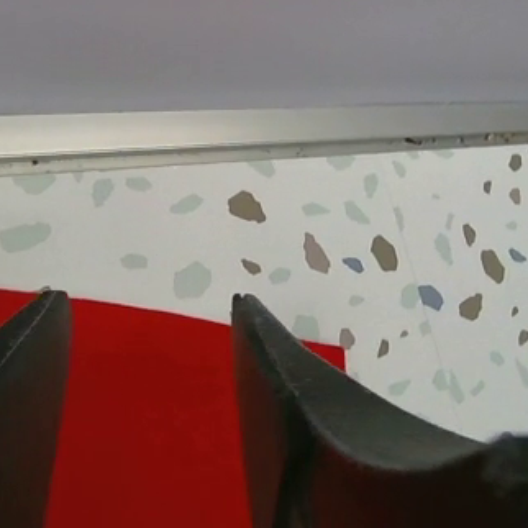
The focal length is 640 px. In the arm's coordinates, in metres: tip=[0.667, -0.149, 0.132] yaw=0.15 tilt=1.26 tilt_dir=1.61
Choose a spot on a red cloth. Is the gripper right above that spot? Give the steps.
Red cloth: at (150, 507)
Spot straight below the gripper: (63, 373)
Error right in the picture ≈ 0.034 m
Error up in the picture ≈ -0.048 m
Picture right, in the arm's axes = (cos(yaw), sin(yaw)) = (cos(0.15), sin(0.15)) = (0.989, 0.149)
Picture up, in the arm's axes = (-sin(yaw), cos(yaw)) = (-0.149, 0.989)
Move = error right × picture right + error up × picture up = 0.034 × (0.989, 0.149) + (-0.048) × (-0.149, 0.989) = (0.041, -0.042) m
Target = tip + move = (0.667, -0.149) + (0.041, -0.042) = (0.708, -0.191) m
Distance to move = √(0.041² + (-0.042)²) = 0.059 m
Lined up (within 0.02 m)? 0.059 ≥ 0.02, so no
